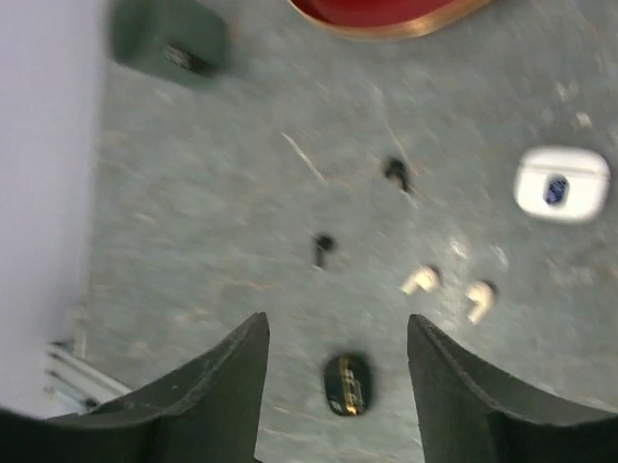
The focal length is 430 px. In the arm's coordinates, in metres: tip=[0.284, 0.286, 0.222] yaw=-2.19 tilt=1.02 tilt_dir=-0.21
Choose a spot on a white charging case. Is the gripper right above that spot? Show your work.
White charging case: pixel (561, 185)
Going straight down, the gripper lands at: (485, 299)
Gap right in the image ≈ 0.055 m
Gap up in the image ≈ 0.075 m
Image right, in the arm's axes = (cos(yaw), sin(yaw)) = (cos(-2.19), sin(-2.19)) = (-0.580, -0.814)
Image up, in the arm's axes = (-sin(yaw), cos(yaw)) = (0.814, -0.580)
Move = gap right × image right + gap up × image up = 0.055 × (-0.580, -0.814) + 0.075 × (0.814, -0.580) = (0.029, -0.088) m
Target = tip + move = (0.284, 0.286) + (0.029, -0.088) = (0.313, 0.198) m
Length of the move = √(0.029² + (-0.088)²) = 0.093 m
Lined up (within 0.02 m)? 0.093 ≥ 0.02, so no
